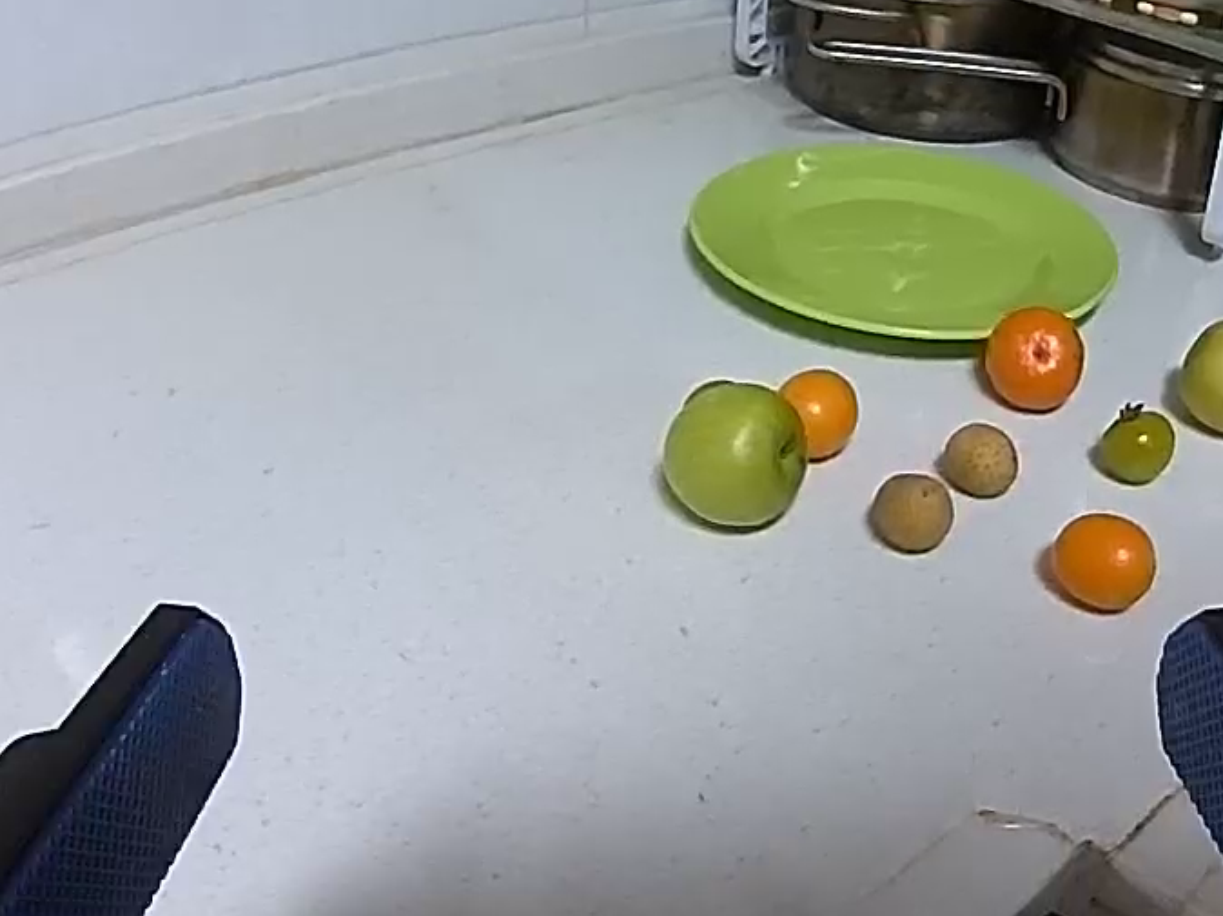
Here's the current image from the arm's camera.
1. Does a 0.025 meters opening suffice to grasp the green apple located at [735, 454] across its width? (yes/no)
no
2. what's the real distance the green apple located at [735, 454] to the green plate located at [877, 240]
0.254 meters
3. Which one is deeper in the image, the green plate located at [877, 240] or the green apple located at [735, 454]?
the green plate
